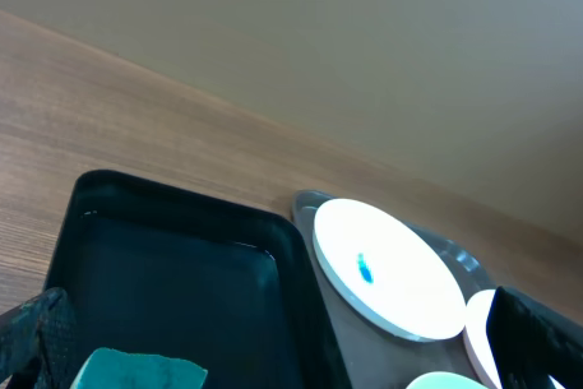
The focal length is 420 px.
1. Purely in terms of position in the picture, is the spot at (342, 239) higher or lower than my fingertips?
The spot at (342, 239) is higher in the picture.
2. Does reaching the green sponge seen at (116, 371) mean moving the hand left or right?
From what I can see, left.
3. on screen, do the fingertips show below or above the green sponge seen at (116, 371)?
The fingertips appear above the green sponge seen at (116, 371) in the image.
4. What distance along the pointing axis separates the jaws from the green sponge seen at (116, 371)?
2.8 in in the pointing direction.
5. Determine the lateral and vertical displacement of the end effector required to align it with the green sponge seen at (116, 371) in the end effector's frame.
The gripper should go 3.3 in to the left and 4.5 in down.
